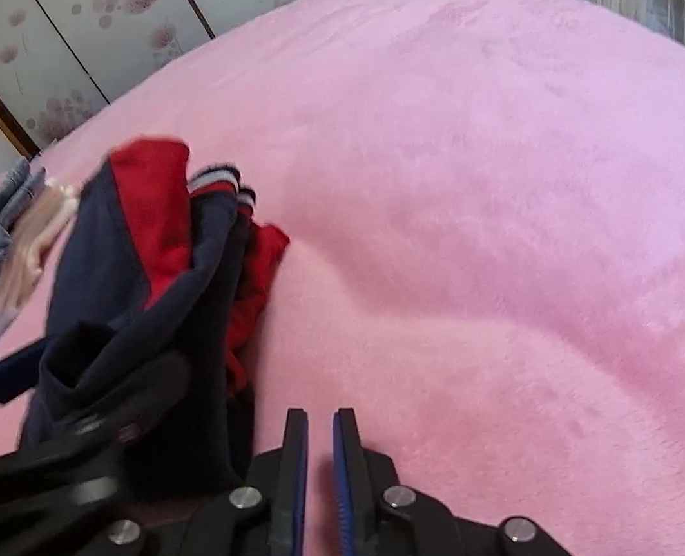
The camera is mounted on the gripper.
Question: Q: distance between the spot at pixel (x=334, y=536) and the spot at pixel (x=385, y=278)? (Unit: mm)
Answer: 113 millimetres

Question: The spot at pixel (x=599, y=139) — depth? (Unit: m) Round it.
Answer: 0.19 metres

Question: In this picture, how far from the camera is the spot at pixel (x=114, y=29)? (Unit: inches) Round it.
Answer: 59 inches

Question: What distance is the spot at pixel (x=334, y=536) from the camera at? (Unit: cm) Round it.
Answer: 11 centimetres

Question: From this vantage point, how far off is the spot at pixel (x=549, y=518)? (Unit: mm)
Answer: 93 millimetres

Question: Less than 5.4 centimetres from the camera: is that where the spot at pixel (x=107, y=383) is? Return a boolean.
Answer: false

